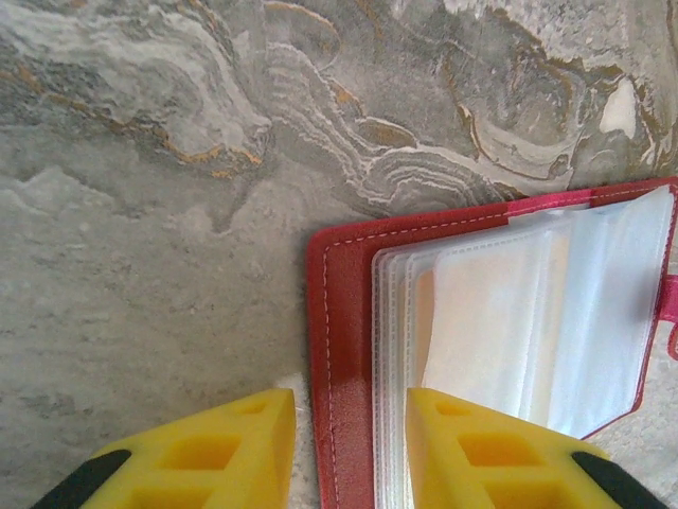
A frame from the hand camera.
Prompt: Estimate depth: the point at [457, 23].
Response: About 0.096 m.

Prompt: Checking: how far is the point at [116, 157] from my camera right now?
Response: About 0.069 m.

Prompt: If I'm looking through this camera, how far away is the point at [415, 398]?
Response: About 0.083 m.

Prompt: Estimate, in the real 3D scene, the distance from the point at [116, 157] to the point at [457, 23].
Response: About 0.080 m.

Prompt: Report the depth value at the point at [483, 44].
Response: About 0.102 m.

Prompt: What depth would a depth sensor at the camera report for the point at [216, 270]?
Response: About 0.083 m.

Prompt: Please tell me the depth of the point at [376, 234] as seen from the camera.
Response: About 0.095 m.

